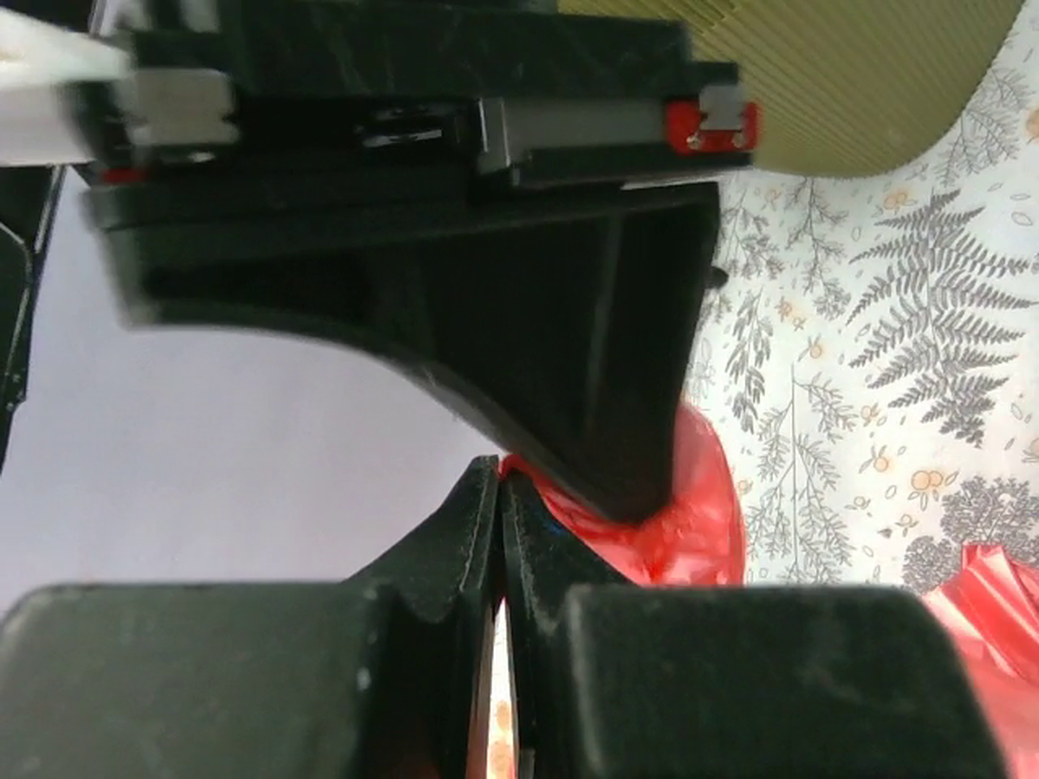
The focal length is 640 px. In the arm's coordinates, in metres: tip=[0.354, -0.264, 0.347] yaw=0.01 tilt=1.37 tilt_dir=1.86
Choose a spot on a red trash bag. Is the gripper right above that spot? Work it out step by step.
Red trash bag: pixel (986, 604)
Spot straight below the gripper: (998, 559)
Gap right in the picture ≈ -0.010 m
Gap up in the picture ≈ -0.023 m
Picture right, in the arm's axes = (cos(yaw), sin(yaw)) = (cos(0.01), sin(0.01)) = (1.000, 0.010)
Picture up, in the arm's axes = (-sin(yaw), cos(yaw)) = (-0.010, 1.000)
Move = gap right × picture right + gap up × picture up = -0.010 × (1.000, 0.010) + (-0.023) × (-0.010, 1.000) = (-0.010, -0.023) m
Goal = tip + move = (0.354, -0.264) + (-0.010, -0.023) = (0.344, -0.287) m
Distance to move = √((-0.010)² + (-0.023)²) = 0.025 m
Lined up (within 0.02 m)? 0.025 ≥ 0.02, so no
